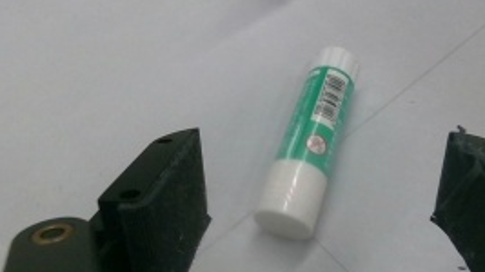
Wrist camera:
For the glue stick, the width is 2 cm.
